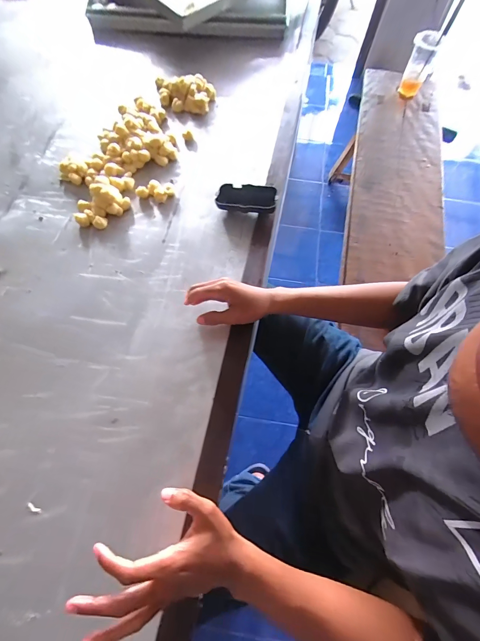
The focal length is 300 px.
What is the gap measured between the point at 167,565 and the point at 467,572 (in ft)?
0.828

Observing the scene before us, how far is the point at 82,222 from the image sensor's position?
532 millimetres

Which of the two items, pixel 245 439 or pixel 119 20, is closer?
pixel 119 20

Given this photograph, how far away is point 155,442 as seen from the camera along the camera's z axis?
408mm

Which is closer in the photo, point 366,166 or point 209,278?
point 209,278

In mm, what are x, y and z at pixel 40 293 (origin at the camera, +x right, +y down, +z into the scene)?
(-324, -43, 482)

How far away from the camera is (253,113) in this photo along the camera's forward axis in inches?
30.79

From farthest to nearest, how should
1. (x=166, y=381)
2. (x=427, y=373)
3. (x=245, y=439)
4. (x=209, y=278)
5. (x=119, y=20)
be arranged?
(x=245, y=439) > (x=119, y=20) > (x=209, y=278) > (x=166, y=381) > (x=427, y=373)

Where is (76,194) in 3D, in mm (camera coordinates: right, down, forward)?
(-309, -236, 561)

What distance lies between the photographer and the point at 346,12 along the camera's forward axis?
1.963m

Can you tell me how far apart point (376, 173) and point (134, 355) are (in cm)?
88.1

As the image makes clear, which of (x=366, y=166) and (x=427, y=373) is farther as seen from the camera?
(x=366, y=166)

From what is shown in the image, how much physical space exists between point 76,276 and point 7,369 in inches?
6.78

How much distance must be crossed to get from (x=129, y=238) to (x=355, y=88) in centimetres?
215.4

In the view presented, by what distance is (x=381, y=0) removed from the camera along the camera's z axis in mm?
1782

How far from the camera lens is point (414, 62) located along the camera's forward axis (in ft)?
3.118

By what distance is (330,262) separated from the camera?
136.4 cm

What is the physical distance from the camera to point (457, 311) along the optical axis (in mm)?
259

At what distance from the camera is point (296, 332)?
61.6 centimetres

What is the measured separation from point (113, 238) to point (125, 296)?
4.74 inches

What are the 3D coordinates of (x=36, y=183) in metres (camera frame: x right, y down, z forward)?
(-0.393, -0.264, 0.575)

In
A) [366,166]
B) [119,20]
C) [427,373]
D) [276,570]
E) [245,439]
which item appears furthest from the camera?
[245,439]

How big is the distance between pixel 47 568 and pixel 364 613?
367mm
